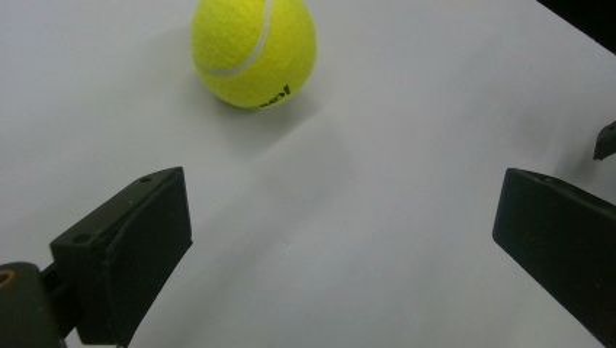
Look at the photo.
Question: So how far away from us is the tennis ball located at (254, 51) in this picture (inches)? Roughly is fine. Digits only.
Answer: 6

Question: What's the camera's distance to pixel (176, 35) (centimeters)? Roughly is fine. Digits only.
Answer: 20

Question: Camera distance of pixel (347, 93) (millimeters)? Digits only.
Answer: 218

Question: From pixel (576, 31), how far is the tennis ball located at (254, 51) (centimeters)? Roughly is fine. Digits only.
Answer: 37

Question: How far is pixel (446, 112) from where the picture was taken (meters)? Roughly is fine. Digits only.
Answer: 0.24

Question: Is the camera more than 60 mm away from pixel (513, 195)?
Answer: Yes.

